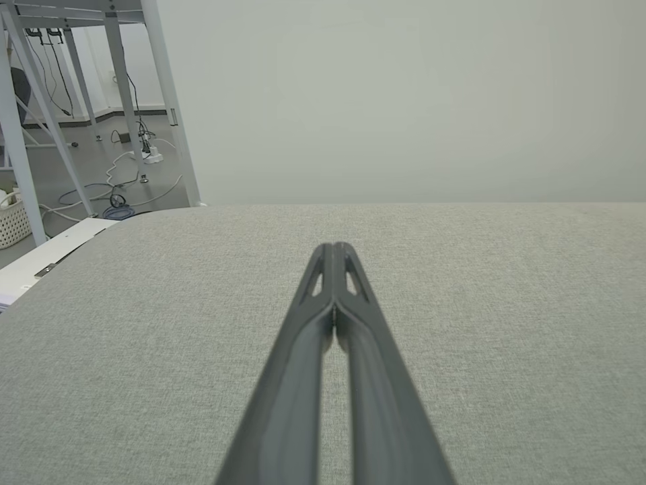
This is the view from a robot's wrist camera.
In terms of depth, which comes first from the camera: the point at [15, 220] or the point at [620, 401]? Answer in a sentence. It looks like the point at [620, 401] is nearer.
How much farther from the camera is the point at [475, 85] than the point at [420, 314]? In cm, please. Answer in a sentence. Depth difference is 32.4 centimetres.
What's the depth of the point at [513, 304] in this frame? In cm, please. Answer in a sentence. I'd say 29.3 centimetres.
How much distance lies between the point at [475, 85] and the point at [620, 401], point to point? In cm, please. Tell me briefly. About 57.2 centimetres.
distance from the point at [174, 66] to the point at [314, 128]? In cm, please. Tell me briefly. About 29.8 centimetres apart.
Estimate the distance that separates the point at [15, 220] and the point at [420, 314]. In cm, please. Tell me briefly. approx 150.6 centimetres
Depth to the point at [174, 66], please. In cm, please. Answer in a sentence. It's roughly 62.0 centimetres from the lens.
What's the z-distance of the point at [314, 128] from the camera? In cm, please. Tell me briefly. Roughly 67.3 centimetres.
